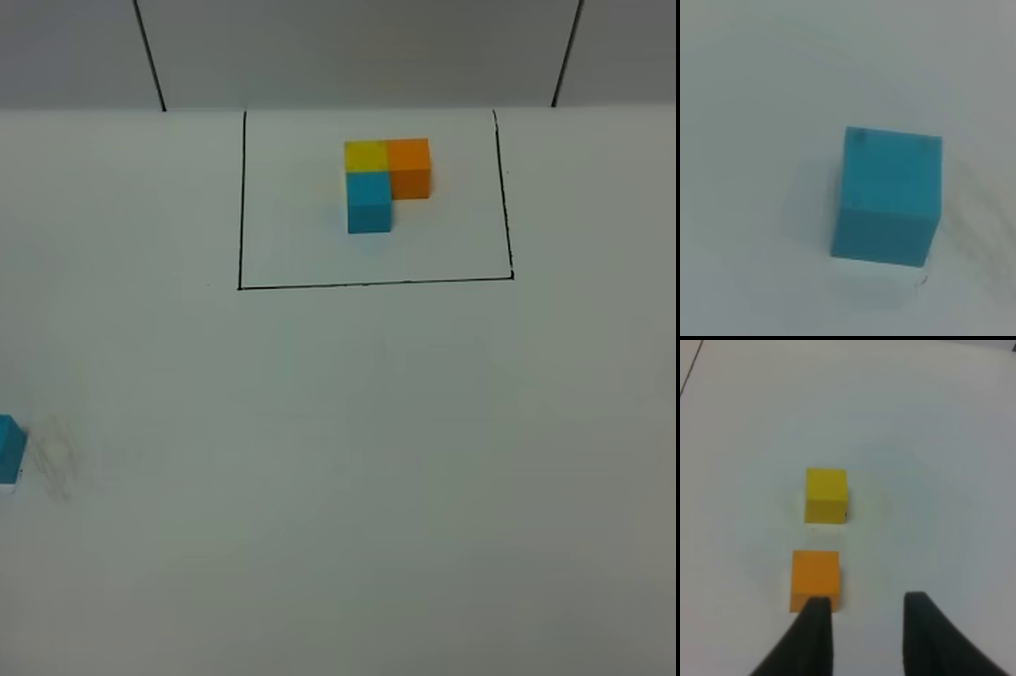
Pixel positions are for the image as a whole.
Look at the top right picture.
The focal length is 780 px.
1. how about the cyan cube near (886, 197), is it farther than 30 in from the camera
No
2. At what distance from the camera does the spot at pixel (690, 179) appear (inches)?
Close to 14.7 in.
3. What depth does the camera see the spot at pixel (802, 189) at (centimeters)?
37.9 cm.
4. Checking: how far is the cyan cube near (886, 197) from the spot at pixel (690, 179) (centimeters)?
Approximately 10.5 cm.
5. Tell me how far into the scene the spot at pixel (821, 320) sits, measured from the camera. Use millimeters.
The depth is 346 mm.
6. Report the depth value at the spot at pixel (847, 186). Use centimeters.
The depth is 32.4 cm.
